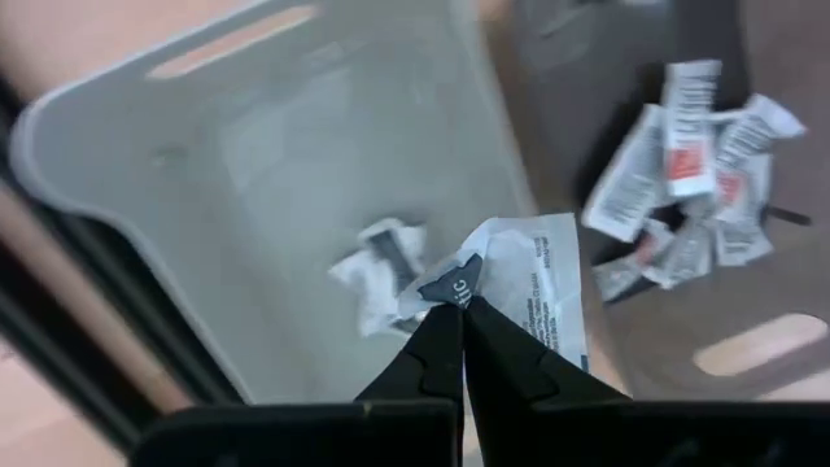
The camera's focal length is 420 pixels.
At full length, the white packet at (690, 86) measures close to 62 millimeters.
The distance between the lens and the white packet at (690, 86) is 187 millimeters.
